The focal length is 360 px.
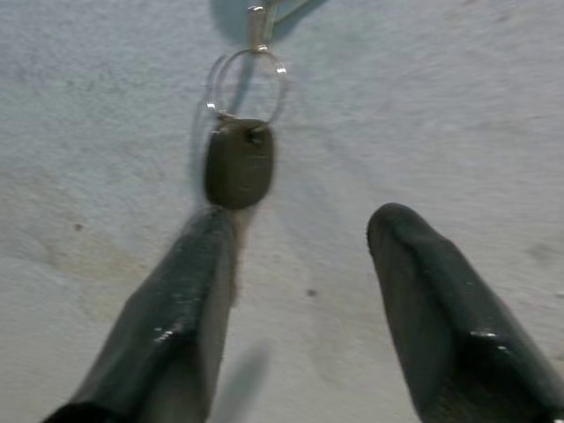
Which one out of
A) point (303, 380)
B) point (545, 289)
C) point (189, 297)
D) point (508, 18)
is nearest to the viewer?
point (189, 297)

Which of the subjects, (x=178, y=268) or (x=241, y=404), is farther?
(x=241, y=404)

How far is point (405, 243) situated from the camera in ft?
0.269

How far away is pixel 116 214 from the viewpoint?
0.497 feet

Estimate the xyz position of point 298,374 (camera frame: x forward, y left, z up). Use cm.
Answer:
(17.1, -0.8, -8.1)

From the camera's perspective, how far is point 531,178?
0.116m

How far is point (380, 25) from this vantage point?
107mm

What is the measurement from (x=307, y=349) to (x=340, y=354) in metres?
0.015

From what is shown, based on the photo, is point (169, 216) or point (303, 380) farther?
point (303, 380)

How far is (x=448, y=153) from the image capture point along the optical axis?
11.7 cm

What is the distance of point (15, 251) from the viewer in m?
0.170

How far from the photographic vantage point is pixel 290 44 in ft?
0.372

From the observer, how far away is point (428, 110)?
11.4 centimetres

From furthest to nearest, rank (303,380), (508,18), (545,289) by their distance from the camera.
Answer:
1. (303,380)
2. (545,289)
3. (508,18)

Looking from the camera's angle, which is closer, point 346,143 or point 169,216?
point 346,143

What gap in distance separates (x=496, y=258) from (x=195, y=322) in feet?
0.381

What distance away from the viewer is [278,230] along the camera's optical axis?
0.463ft

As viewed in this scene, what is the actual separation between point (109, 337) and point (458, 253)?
7.0cm

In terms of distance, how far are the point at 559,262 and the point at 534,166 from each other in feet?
0.126

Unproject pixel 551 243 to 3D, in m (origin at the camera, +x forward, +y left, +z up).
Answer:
(0.124, -0.094, -0.014)

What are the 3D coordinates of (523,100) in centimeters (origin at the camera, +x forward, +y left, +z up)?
(10.8, -7.3, 3.1)
